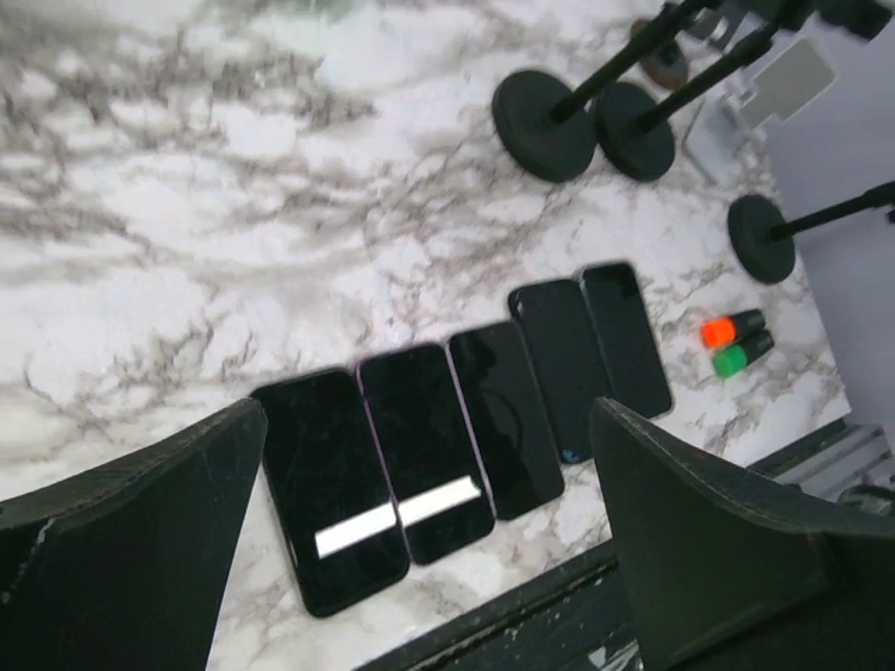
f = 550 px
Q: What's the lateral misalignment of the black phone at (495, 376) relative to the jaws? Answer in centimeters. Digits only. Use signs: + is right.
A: 4.0
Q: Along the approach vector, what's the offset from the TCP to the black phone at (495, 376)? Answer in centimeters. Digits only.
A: 16.7
